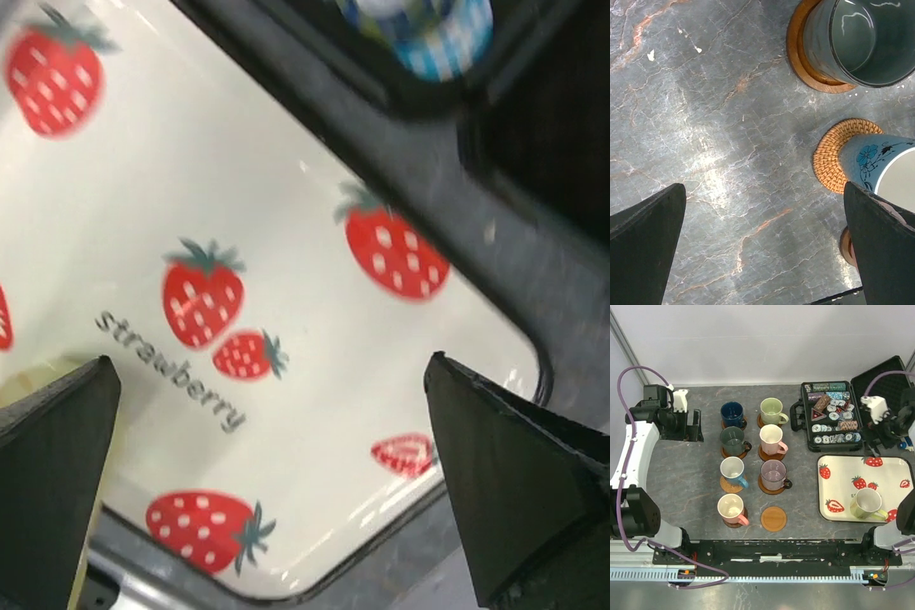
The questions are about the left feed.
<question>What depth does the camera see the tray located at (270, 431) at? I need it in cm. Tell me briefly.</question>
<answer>That's 34.6 centimeters.</answer>
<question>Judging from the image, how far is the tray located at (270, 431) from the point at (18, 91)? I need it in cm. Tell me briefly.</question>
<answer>It's about 23.6 centimeters.</answer>
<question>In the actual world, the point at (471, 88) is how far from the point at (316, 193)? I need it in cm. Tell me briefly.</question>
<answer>It comes to 9.4 centimeters.</answer>
